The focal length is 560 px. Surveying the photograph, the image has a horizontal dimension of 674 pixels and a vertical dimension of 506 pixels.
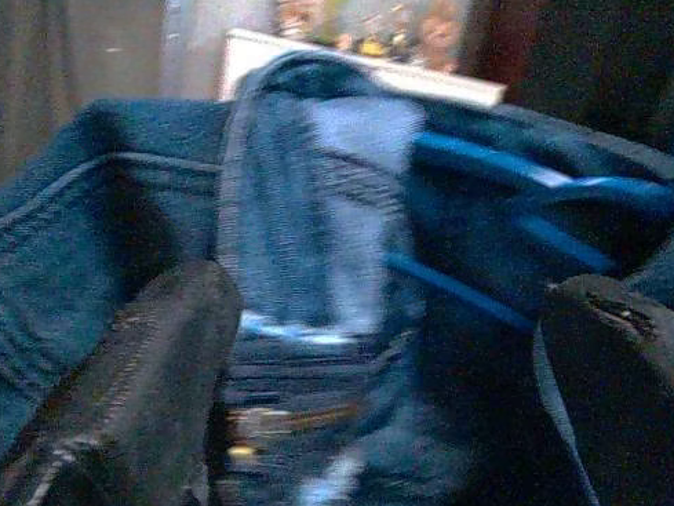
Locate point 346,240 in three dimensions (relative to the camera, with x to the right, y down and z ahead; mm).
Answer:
(3, -3, 151)

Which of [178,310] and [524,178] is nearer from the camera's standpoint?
[178,310]

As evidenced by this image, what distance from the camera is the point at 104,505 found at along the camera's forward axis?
6.1 centimetres

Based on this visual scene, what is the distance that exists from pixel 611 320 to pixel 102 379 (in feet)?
0.223

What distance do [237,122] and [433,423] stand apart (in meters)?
0.121

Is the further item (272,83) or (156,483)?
(272,83)

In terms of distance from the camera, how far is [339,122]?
160 mm

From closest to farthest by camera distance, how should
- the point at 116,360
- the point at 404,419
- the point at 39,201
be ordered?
the point at 116,360
the point at 39,201
the point at 404,419

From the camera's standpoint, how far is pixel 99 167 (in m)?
0.140

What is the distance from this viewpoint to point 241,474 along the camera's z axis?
133 mm

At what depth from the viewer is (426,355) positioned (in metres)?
0.196

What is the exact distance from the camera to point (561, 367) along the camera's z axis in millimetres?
94

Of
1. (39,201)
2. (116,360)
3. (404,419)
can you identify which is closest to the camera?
(116,360)

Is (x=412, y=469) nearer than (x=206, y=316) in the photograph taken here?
No

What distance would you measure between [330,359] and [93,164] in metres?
0.077

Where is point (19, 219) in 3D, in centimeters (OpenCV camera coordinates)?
(-7.5, -0.8, 13.1)

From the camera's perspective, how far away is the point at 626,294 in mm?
86

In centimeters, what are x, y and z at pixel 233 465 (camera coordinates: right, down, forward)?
(-2.3, 4.6, 12.1)

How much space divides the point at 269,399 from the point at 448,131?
0.104 metres

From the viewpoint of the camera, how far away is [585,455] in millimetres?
85

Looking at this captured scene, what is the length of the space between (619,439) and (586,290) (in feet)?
0.079

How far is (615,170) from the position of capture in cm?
17.7
